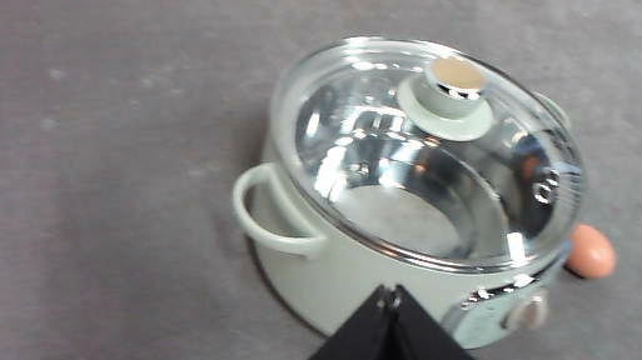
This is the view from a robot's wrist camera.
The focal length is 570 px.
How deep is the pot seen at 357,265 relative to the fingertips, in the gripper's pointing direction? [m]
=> roughly 0.197 m
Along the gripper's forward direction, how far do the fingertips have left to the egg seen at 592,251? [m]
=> roughly 0.354 m
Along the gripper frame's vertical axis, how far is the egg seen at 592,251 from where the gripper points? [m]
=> 0.165 m down
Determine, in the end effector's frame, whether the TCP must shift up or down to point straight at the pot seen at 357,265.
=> down
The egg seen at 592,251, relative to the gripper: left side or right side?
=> right
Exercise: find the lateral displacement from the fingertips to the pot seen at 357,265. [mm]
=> 20 mm to the left
